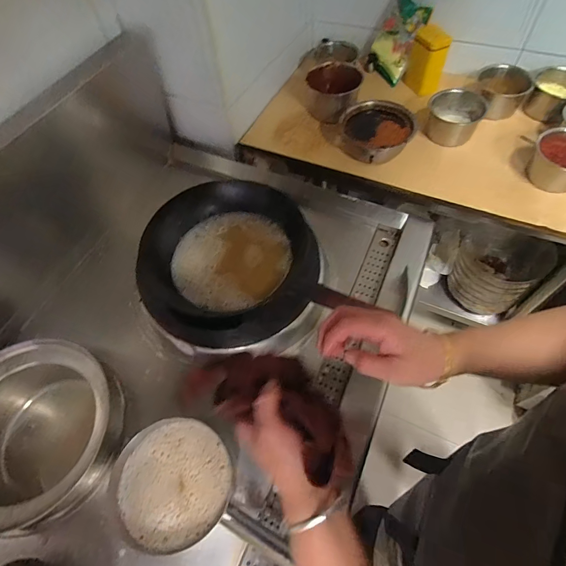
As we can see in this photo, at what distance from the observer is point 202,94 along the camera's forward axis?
0.95 meters

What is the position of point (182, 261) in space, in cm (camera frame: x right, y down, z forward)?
(-22.0, -4.7, 77.3)

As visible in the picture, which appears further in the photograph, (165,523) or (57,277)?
(57,277)

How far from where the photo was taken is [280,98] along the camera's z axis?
113.4 centimetres

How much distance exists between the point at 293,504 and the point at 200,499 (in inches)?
12.46

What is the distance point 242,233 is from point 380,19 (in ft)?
2.61

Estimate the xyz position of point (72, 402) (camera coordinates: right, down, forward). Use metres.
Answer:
(-0.463, 0.263, 0.780)

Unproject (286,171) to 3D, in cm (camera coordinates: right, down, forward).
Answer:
(1.0, -33.5, 106.4)

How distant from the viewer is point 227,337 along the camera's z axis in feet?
2.25

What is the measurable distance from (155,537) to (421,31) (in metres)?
1.25

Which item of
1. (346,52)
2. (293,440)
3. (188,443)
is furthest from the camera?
(346,52)

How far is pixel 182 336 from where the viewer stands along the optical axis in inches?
27.64

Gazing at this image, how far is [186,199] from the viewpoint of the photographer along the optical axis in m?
0.78

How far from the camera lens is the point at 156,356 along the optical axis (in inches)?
29.17

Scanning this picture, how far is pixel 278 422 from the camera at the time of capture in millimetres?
329

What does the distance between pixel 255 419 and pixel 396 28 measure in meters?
1.20

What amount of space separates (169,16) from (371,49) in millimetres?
644

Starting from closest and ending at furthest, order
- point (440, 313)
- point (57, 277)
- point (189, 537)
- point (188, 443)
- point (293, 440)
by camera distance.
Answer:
point (293, 440)
point (189, 537)
point (188, 443)
point (57, 277)
point (440, 313)

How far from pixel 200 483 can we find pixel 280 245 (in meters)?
0.48

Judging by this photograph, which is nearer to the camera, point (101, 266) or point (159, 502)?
point (159, 502)

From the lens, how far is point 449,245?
1.38m

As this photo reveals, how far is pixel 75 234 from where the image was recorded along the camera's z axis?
100.7 cm

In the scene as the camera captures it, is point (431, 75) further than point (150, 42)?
Yes
